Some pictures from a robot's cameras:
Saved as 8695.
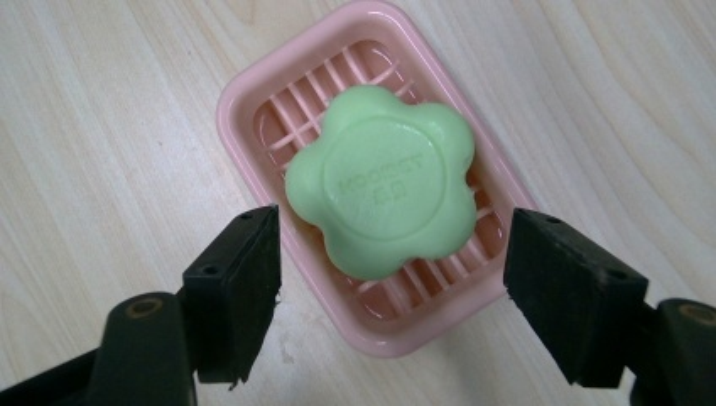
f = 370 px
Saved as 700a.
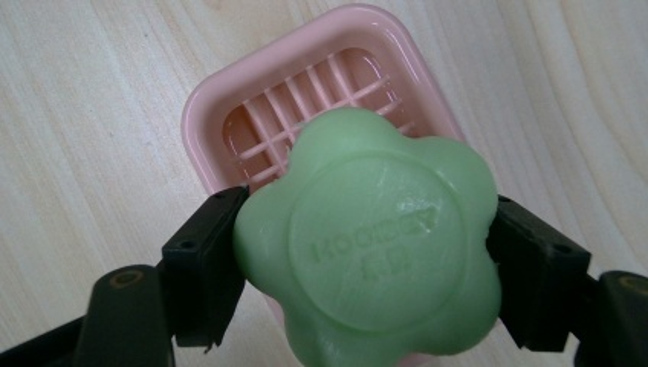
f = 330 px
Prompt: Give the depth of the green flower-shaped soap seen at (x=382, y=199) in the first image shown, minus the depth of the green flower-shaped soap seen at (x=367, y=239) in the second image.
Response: 4.4 cm

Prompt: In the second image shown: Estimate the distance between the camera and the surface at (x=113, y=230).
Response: 14.5 cm

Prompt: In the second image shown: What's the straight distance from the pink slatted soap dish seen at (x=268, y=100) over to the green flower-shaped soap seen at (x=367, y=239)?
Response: 7.2 cm

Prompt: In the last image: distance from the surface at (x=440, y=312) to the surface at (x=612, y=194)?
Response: 12.6 cm

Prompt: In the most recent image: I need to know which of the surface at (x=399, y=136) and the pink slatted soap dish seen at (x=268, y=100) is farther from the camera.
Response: the pink slatted soap dish seen at (x=268, y=100)

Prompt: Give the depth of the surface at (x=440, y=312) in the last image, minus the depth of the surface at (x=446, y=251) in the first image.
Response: -4.5 cm

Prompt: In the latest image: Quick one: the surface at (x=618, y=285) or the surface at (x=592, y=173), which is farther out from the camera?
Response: the surface at (x=592, y=173)

